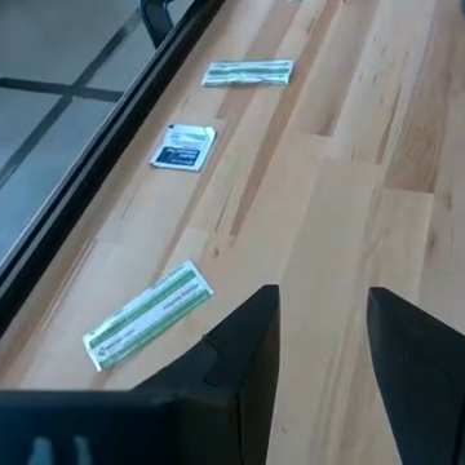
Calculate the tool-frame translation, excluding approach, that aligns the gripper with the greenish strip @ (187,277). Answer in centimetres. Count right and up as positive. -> -8.7, -7.7
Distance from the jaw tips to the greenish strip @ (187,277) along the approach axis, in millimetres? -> 181
